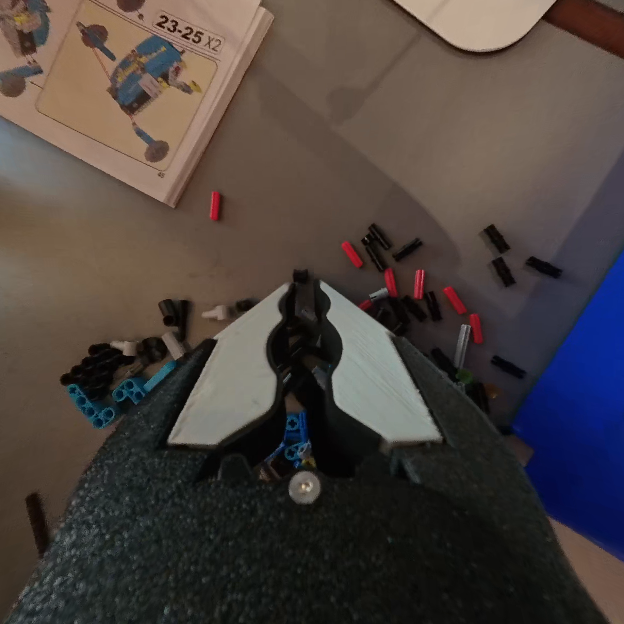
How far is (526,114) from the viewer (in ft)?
0.493

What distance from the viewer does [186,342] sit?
0.160 meters

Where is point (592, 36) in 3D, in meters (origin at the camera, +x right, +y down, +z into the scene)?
(0.149, -0.146, 0.149)

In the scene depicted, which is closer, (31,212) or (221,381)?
(221,381)

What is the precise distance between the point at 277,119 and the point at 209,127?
0.040 m

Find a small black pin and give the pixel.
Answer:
(300,276)

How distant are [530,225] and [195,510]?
189 mm

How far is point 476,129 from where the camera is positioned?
0.499 ft

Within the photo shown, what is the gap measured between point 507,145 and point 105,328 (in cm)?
25.2

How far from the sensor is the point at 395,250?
0.503 ft

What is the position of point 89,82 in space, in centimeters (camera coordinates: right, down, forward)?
(-13.3, -13.6, 16.2)

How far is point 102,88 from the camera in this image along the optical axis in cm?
16.2

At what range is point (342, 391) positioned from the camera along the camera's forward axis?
75 mm

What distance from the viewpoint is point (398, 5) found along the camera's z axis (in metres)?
0.156

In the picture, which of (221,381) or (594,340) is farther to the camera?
(594,340)

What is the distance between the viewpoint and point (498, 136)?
0.496 feet

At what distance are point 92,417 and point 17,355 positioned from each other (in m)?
0.067

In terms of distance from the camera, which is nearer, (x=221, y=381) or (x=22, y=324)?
(x=221, y=381)
